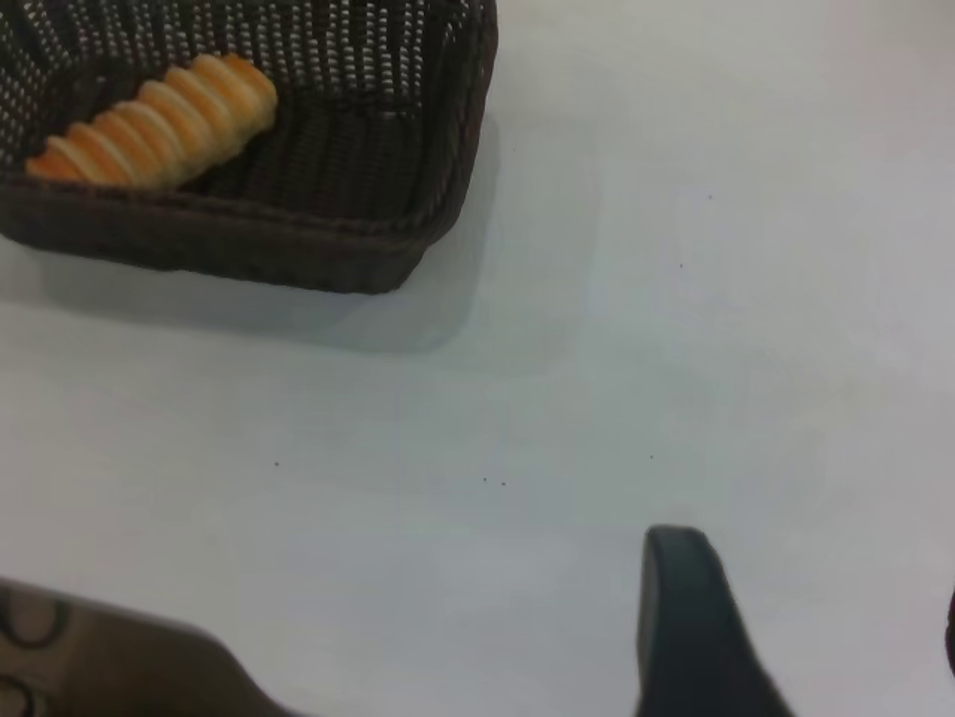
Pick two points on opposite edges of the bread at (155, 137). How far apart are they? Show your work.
True size ≈ 5.4 cm
Endpoints: (134, 99), (181, 184)
Apparent size = √((181 - 134)² + (184 - 99)²) = 97 px
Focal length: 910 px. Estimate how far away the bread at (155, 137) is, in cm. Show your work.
Distance from the camera = focal length · true size / apparent size = 910 · 5.4 / 97 = 50.7 cm
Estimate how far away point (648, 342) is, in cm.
50.3
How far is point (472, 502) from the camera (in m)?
0.45
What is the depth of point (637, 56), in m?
0.62
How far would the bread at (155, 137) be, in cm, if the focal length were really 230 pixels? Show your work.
Distance from the camera = focal length · true size / apparent size = 230 · 5.4 / 97 = 12.8 cm
